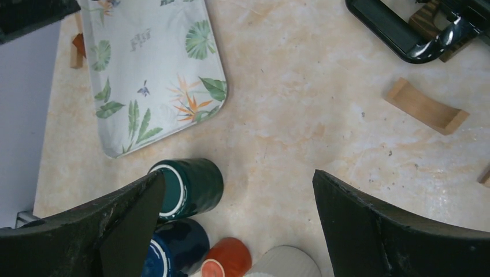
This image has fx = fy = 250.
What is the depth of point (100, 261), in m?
0.081
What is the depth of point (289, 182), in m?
0.348
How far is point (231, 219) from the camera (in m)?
0.382
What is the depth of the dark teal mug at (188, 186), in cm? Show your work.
Physical size ≈ 7.8 cm
Opposite edges: (182, 159), (195, 214)
Apparent size = √((195 − 182)² + (214 − 159)²) = 57 px
Distance = focal length × physical size ÷ apparent size = 250 × 7.8 ÷ 57 = 34.2 cm
